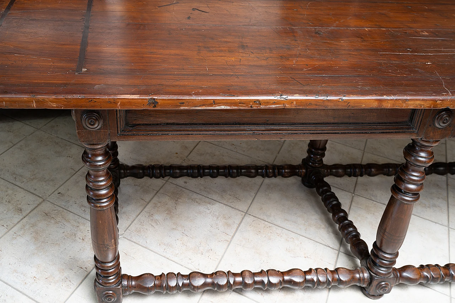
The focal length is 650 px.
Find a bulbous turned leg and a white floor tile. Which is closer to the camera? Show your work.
Bulbous turned leg: pixel (398, 216), depth ≈ 207.6 cm
White floor tile: pixel (186, 227), depth ≈ 242.9 cm
Depths: 207.6 < 242.9
Closer to the camera: bulbous turned leg
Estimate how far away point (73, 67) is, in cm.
180.1
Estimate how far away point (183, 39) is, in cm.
196.3
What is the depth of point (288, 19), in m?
2.119
